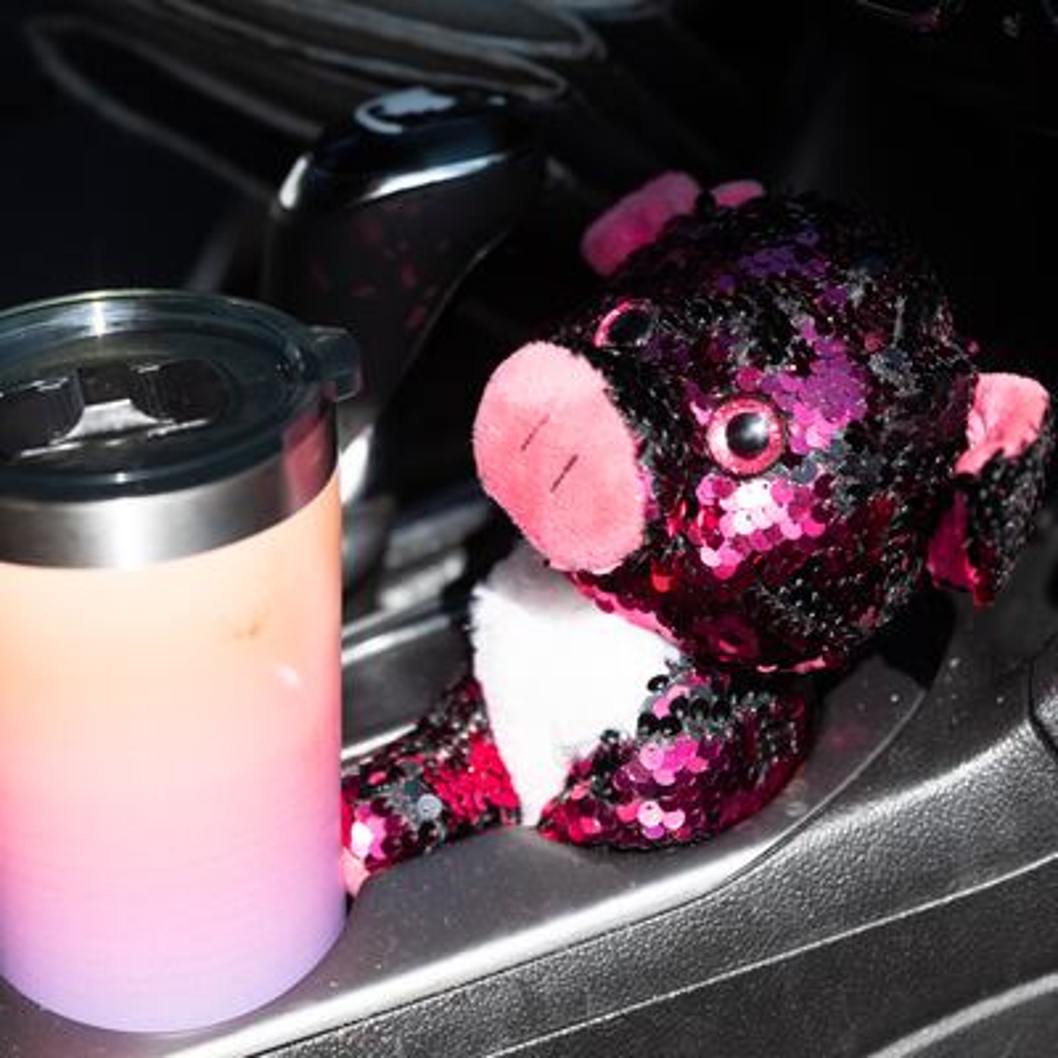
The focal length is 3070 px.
**Question:** How wide does the stuffed animal's leg at (x=683, y=763) measure? I need it in millimetres.
**Answer:** 34

**Question:** Based on this photo, what's the distance between the stuffed animal's leg at (x=683, y=763) and the black tumbler lid at (x=117, y=424)? I need it in millimetres.
**Answer:** 146

**Question:** For my lab report, what is the width of the car gear shifter at (x=398, y=223)? I need it in millimetres.
**Answer:** 50

**Question:** From the camera's point of view, is the insulated tumbler at (x=138, y=641) or the car gear shifter at (x=398, y=223) farther away?
**Answer:** car gear shifter

**Question:** Depth estimate for the black tumbler lid at (x=117, y=424), please. I need it in millimetres.
**Answer:** 579

**Question:** distance from camera to the stuffed animal's leg at (x=683, y=763)? I need it in millimetres.
**Answer:** 646

